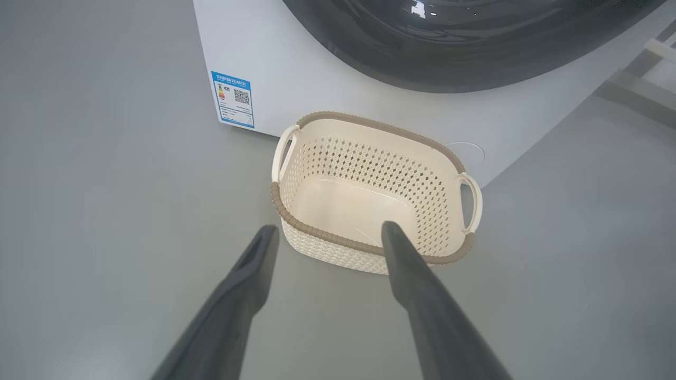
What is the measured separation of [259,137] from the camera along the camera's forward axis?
1.729 feet

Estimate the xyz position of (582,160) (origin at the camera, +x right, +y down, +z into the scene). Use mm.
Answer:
(713, -67, 723)

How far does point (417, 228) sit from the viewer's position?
1.576 ft

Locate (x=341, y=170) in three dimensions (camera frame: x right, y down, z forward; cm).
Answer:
(0.8, -2.6, 49.3)

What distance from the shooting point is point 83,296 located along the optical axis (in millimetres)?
319

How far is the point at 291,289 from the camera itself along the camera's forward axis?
1.242ft

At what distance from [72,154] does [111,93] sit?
16.2 centimetres

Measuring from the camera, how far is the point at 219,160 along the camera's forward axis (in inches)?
18.77

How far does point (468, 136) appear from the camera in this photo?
0.442 meters

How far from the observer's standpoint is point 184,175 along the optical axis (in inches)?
17.52

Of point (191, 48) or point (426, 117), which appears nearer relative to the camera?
point (426, 117)

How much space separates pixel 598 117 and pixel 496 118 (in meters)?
0.902

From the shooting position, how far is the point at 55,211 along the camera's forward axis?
1.205 feet

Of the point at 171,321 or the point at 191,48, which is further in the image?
the point at 191,48

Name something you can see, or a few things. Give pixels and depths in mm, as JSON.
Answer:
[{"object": "blue label", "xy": [232, 100], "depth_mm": 448}, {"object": "cream basket", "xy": [369, 163], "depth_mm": 479}, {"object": "glossy black washing machine door", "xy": [465, 41], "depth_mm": 290}]

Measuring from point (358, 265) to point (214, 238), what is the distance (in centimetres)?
22.5

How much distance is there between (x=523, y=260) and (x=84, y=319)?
70.0 centimetres
